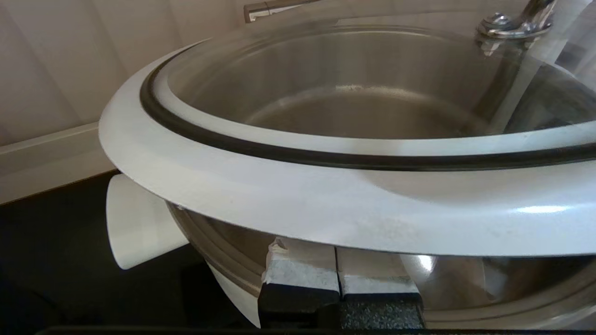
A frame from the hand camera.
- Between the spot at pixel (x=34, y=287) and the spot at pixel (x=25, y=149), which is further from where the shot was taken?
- the spot at pixel (x=25, y=149)
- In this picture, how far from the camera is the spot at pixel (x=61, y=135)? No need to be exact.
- 37 centimetres
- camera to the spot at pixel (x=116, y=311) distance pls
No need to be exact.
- 24 centimetres
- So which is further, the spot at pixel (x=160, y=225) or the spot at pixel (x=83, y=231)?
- the spot at pixel (x=83, y=231)
